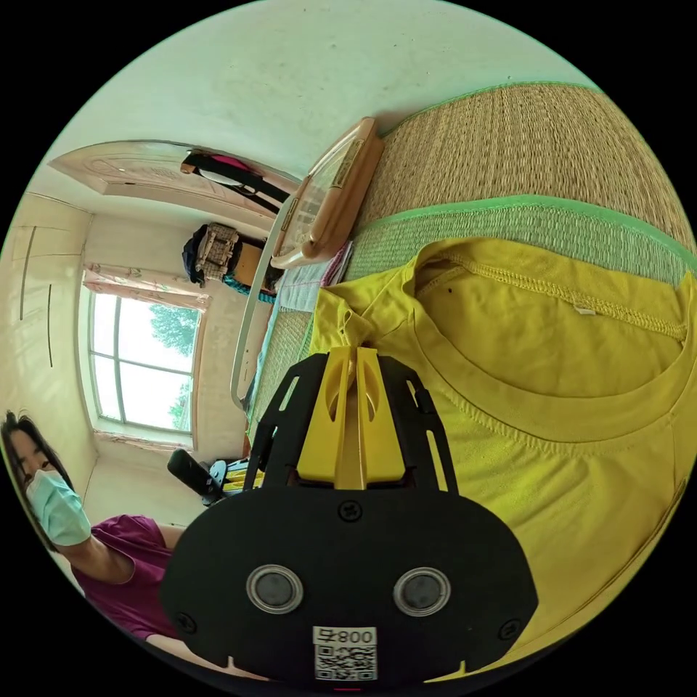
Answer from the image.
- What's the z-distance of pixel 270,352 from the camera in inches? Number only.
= 25.4
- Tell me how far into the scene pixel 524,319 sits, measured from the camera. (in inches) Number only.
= 4.2
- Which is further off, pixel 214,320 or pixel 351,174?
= pixel 214,320
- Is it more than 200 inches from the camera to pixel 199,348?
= no
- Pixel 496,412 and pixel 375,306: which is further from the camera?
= pixel 375,306
